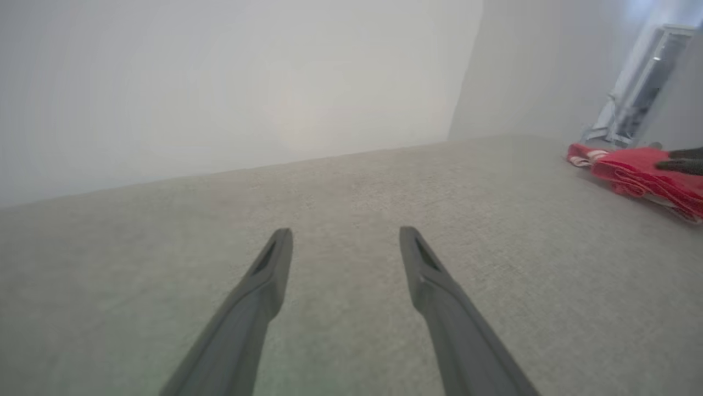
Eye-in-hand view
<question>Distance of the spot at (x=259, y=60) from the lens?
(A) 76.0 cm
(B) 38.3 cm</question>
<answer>B</answer>
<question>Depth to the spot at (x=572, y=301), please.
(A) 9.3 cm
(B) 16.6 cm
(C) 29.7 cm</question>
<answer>B</answer>
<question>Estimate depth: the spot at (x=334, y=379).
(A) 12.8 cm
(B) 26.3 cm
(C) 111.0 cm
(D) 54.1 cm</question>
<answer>A</answer>
